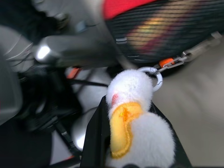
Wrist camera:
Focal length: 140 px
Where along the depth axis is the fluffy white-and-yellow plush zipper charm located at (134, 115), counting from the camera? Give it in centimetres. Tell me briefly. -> Roughly 6 cm.
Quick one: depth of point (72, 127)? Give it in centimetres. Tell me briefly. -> It's about 30 cm away.
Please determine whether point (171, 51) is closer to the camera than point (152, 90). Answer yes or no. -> no
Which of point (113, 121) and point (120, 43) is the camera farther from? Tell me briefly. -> Point (120, 43), I'd say.
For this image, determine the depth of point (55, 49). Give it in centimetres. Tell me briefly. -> Its depth is about 36 cm.
